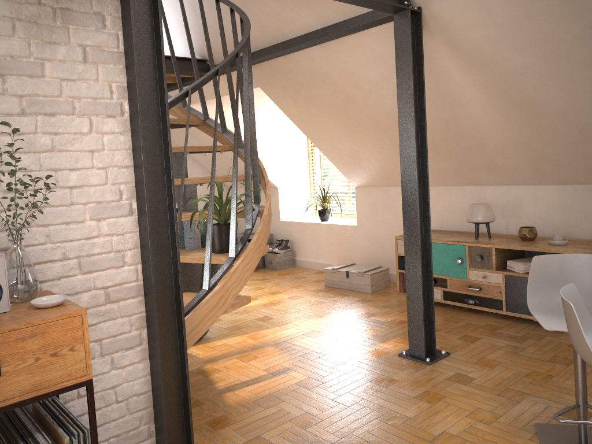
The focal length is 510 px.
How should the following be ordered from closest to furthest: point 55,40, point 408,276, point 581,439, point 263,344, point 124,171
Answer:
point 55,40, point 124,171, point 581,439, point 408,276, point 263,344

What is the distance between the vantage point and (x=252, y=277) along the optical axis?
21.3ft

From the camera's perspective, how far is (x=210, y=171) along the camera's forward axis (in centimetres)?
791

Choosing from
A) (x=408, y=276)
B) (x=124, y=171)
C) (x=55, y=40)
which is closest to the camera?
(x=55, y=40)

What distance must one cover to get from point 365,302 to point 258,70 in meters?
2.48

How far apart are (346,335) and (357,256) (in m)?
2.16

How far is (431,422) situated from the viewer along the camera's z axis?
2674 millimetres

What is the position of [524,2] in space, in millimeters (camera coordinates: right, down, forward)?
(1358, -1177, 3042)

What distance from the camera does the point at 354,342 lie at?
3.93m

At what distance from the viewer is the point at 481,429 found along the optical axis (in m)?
2.58

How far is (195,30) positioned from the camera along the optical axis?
483 cm

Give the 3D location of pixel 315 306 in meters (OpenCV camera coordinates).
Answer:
(0.19, 1.04, 4.99)

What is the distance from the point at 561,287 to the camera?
8.27 ft

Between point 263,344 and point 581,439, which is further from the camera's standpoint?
point 263,344

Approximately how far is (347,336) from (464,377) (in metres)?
1.09

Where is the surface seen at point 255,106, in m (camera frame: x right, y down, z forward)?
(-0.54, -1.24, 6.73)

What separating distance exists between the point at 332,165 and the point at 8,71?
18.5 ft

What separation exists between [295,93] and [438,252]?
2.02m

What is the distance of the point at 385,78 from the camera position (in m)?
4.19

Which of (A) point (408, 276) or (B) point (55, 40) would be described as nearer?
(B) point (55, 40)

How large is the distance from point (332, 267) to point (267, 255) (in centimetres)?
147

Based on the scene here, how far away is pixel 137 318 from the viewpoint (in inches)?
88.1
